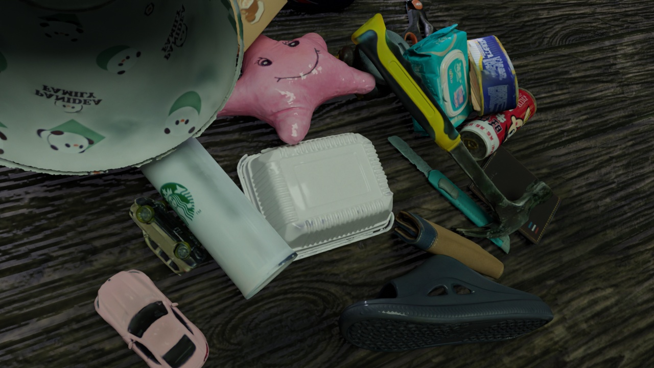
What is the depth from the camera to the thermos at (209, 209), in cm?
47.8
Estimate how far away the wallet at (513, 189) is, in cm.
66.3
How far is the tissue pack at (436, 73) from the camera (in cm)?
62.3
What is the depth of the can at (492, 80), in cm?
65.8
